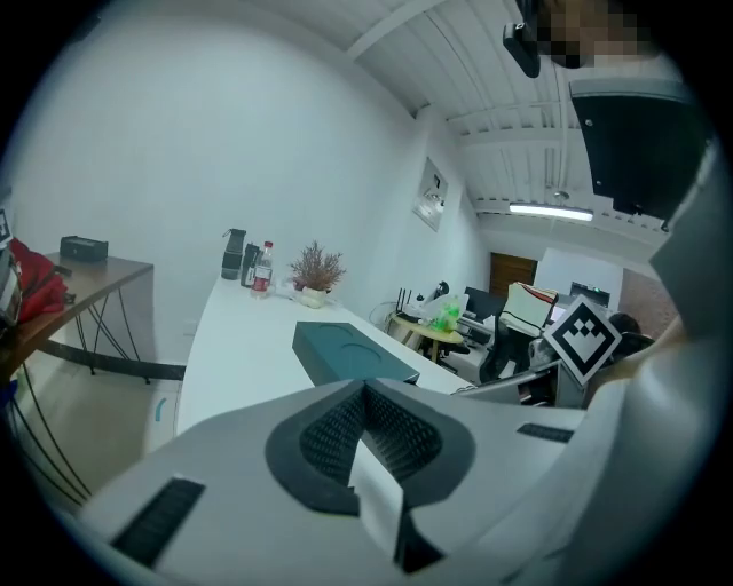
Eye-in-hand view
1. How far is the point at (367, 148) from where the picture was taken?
roughly 129.5 cm
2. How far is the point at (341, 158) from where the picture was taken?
roughly 118.6 cm
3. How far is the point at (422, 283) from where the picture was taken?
roughly 193.0 cm
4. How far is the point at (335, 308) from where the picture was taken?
roughly 88.6 cm
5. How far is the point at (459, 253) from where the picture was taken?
roughly 309.7 cm
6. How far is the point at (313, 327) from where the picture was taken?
roughly 37.9 cm
